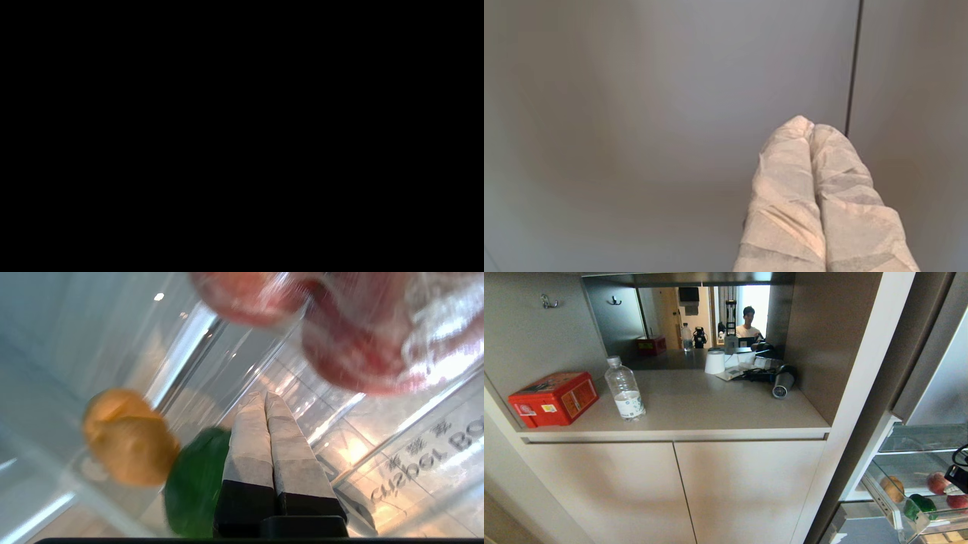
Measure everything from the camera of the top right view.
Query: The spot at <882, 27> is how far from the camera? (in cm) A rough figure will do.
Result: 49 cm.
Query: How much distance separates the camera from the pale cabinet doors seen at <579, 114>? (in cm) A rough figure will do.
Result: 54 cm.
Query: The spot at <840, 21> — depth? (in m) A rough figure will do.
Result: 0.48 m.
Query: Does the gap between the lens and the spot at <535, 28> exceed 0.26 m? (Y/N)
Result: Y.
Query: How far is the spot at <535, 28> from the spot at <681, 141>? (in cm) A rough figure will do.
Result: 18 cm.
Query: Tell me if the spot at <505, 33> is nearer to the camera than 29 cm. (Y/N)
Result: N.
